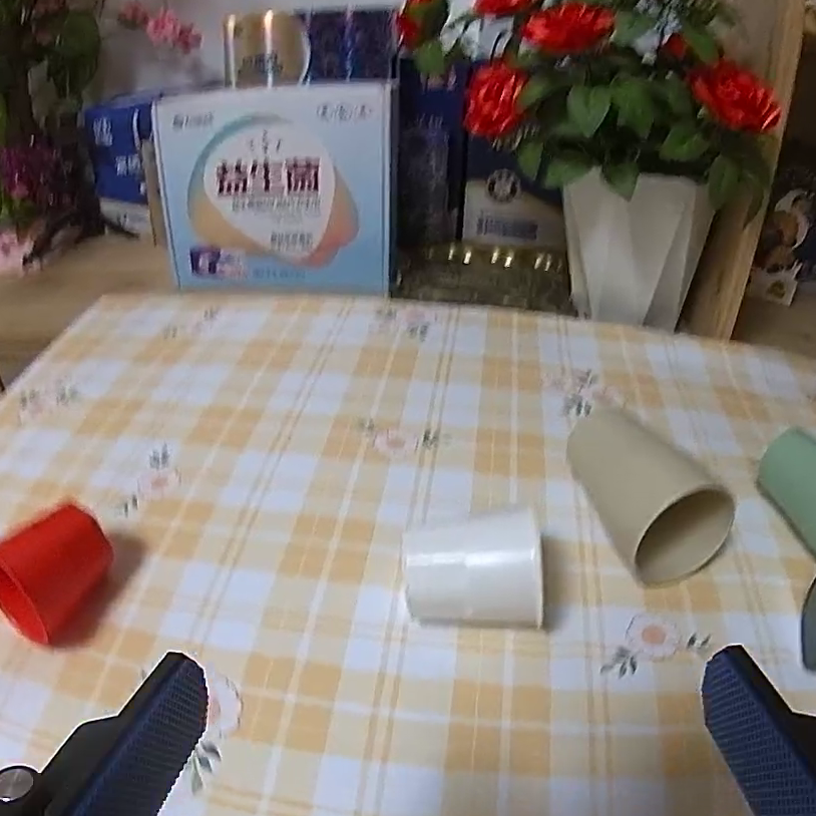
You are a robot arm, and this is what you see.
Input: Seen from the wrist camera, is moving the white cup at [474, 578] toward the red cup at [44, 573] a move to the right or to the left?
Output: left
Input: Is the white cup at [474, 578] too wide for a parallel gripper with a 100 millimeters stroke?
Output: No
